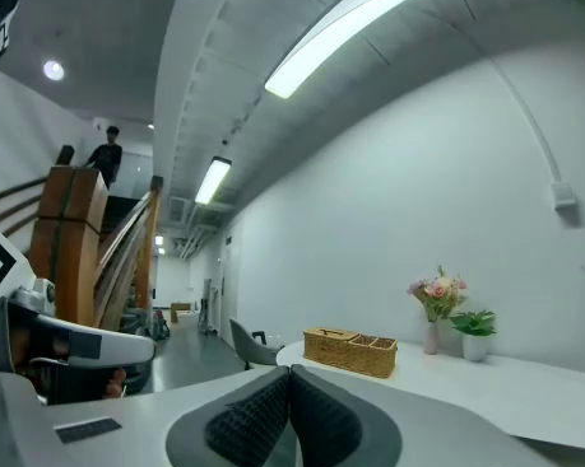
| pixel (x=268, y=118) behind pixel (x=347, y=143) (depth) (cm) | 51 |
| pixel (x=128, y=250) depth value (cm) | 115 |
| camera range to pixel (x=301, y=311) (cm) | 150 |
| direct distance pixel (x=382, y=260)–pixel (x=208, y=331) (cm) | 410 |
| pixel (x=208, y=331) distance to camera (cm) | 370 |
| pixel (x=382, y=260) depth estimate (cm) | 104 |
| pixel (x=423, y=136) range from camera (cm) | 98 |
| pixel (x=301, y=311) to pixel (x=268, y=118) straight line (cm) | 198 |
